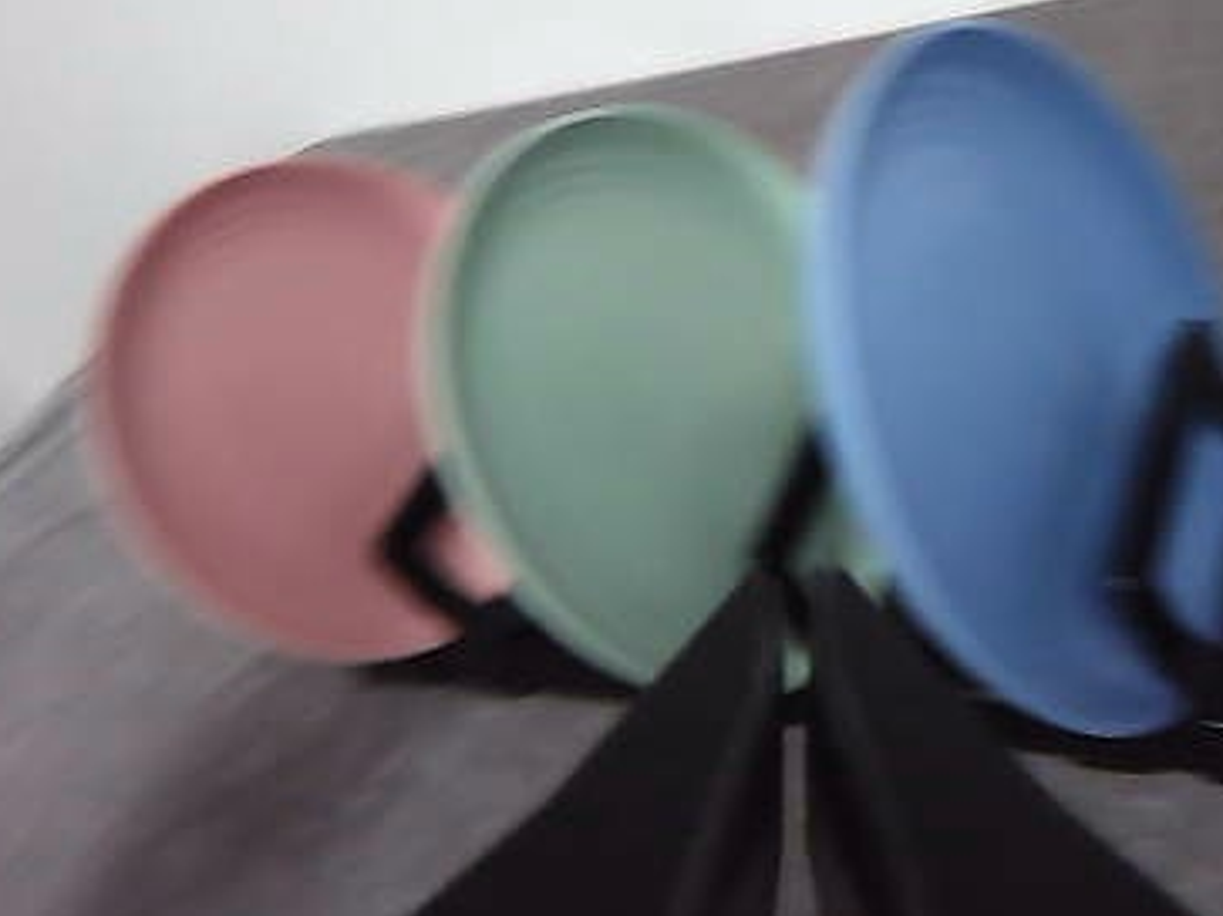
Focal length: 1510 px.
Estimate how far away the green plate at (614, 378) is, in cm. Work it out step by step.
Actual span ~ 18.5 cm
Edges: (607, 109), (626, 678)
Apparent span = sqrt((626 - 607)**2 + (678 - 109)**2) = 569 px
Depth = focal length * actual span / apparent span = 1510 * 18.5 / 569 = 49.1 cm
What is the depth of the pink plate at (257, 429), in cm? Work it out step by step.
Actual span ~ 18.3 cm
Edges: (263, 167), (278, 645)
Apparent span = sqrt((278 - 263)**2 + (645 - 167)**2) = 478 px
Depth = focal length * actual span / apparent span = 1510 * 18.3 / 478 = 57.8 cm
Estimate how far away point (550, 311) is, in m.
0.49
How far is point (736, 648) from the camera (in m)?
0.11
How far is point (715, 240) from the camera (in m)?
0.54
